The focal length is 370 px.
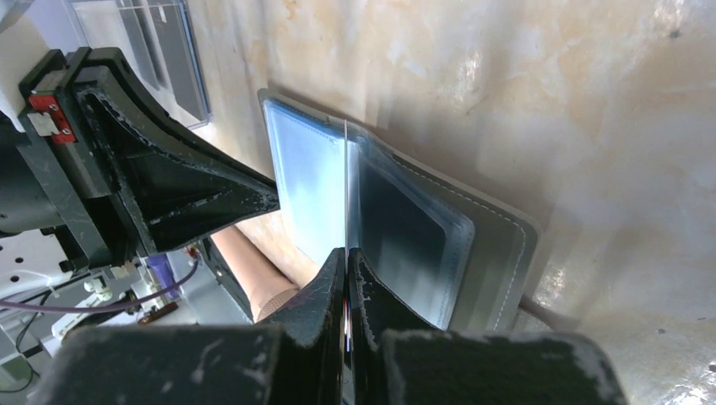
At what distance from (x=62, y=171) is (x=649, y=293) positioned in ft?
0.69

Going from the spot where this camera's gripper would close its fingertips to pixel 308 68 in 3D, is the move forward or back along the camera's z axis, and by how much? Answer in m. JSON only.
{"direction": "forward", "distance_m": 0.019}

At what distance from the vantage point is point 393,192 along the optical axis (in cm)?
14.7

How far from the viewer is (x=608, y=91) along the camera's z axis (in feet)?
0.28

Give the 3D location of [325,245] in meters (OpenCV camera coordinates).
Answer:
(-0.019, 0.024, 0.211)

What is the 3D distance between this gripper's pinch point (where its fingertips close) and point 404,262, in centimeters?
2.5

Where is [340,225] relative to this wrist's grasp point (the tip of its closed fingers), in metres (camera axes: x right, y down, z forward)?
(-0.005, -0.010, 0.040)

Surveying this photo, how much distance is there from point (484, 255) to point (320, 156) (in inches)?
3.46

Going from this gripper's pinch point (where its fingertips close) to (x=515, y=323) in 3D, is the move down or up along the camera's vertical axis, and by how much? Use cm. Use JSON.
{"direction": "down", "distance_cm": 2.3}

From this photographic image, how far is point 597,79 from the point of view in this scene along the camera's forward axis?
8.5 cm

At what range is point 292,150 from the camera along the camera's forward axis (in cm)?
19.0

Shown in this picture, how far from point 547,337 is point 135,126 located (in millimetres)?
181

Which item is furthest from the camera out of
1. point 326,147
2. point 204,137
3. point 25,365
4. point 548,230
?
point 25,365

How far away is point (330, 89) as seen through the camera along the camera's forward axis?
0.16 meters

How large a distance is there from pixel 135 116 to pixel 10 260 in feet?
1.18

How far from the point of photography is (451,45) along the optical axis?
110 mm

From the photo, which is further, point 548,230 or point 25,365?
point 25,365

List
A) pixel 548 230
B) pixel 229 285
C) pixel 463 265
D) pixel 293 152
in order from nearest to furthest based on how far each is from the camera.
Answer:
pixel 548 230 < pixel 463 265 < pixel 293 152 < pixel 229 285

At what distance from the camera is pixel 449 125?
0.400ft

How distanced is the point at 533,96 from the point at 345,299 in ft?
0.25

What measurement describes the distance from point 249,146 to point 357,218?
121 millimetres

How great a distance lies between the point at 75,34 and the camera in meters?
0.57

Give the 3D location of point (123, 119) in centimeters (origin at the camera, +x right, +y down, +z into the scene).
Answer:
(-10.3, -3.8, 15.8)

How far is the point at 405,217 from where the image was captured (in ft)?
0.48

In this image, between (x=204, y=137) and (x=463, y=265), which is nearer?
(x=463, y=265)

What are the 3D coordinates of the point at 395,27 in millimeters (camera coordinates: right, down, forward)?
(13, -60, 122)

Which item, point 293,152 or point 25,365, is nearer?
point 293,152
